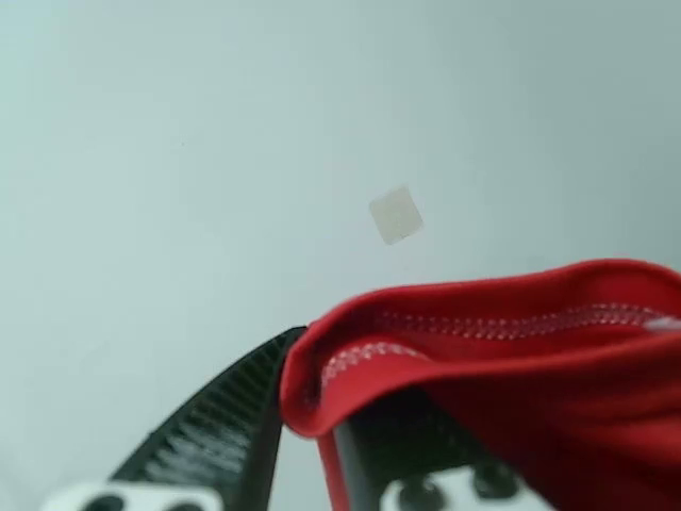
[request] What distance separates the point at [293, 202] from the camera? (in millimeters)
[reply] approx. 484mm
[request] What distance separates the point at [61, 160] from the camera? (in millimeters)
[reply] approx. 479mm
[request] What distance separates the point at [172, 303] from the camera? (in millimeters)
[reply] approx. 480mm
